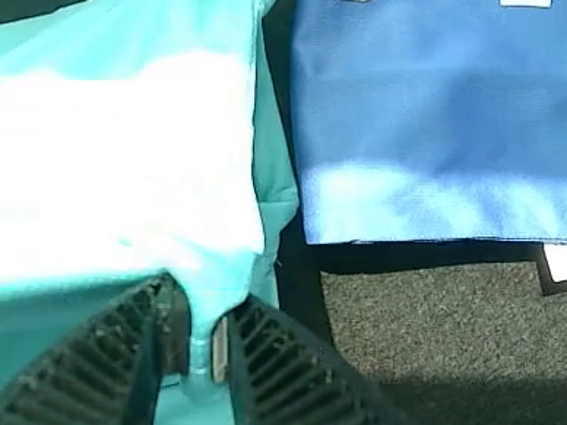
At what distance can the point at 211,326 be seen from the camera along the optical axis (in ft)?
0.428

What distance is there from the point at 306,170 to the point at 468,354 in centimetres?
10.7

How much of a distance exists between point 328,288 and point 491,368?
0.074 metres

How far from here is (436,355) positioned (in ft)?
0.915

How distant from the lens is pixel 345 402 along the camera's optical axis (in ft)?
0.331

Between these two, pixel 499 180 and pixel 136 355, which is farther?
pixel 499 180

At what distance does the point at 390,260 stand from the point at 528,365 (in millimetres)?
71

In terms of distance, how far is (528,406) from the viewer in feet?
0.932

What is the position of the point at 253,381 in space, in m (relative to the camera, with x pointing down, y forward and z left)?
(0.027, 0.108, 0.005)

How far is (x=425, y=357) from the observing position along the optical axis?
279mm

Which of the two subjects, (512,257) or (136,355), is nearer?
(136,355)

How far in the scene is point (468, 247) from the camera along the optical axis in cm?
27.4

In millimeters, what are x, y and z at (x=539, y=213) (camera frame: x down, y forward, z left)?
(0, 249, -91)

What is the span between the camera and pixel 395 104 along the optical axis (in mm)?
238

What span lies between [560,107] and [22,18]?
20.4cm

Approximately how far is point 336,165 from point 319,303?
0.065 m

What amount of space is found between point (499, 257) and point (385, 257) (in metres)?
0.045

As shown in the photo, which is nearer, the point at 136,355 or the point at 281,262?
the point at 136,355

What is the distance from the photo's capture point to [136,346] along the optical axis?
0.377ft

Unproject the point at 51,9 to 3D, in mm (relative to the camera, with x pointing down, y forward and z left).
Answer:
(-79, 248, 89)

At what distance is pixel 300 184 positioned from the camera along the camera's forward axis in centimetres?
23.9
